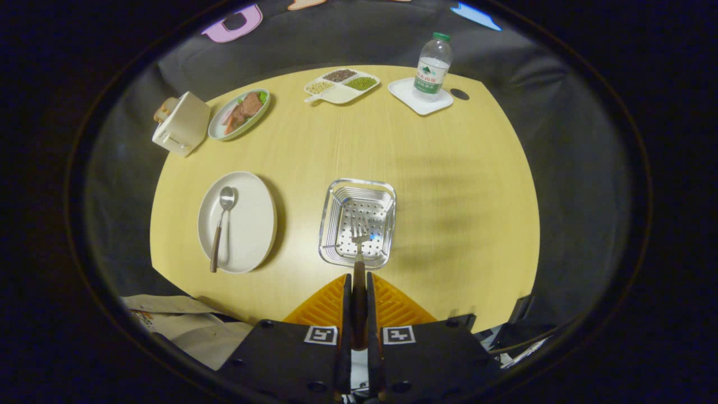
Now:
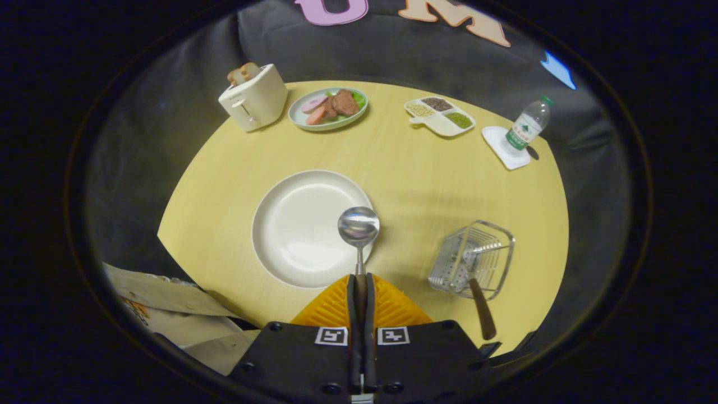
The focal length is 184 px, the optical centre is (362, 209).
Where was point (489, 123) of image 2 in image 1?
[397, 77]
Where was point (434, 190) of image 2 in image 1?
[333, 160]
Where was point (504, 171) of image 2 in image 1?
[417, 118]
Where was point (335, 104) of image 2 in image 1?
[242, 109]
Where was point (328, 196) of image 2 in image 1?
[244, 192]
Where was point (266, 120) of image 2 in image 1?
[195, 142]
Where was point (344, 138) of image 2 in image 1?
[253, 137]
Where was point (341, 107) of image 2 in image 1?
[246, 110]
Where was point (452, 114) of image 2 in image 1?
[355, 80]
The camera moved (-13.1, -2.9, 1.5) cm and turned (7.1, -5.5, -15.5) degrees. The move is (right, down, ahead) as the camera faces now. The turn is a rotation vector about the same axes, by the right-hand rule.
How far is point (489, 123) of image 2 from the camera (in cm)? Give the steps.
In image 1: (397, 77)
Lens distortion: too large to triangulate
Depth by eye ≈ 37.8 cm
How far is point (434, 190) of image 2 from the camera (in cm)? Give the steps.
In image 1: (333, 160)
Lens distortion: too large to triangulate
Depth by eye ≈ 32.2 cm
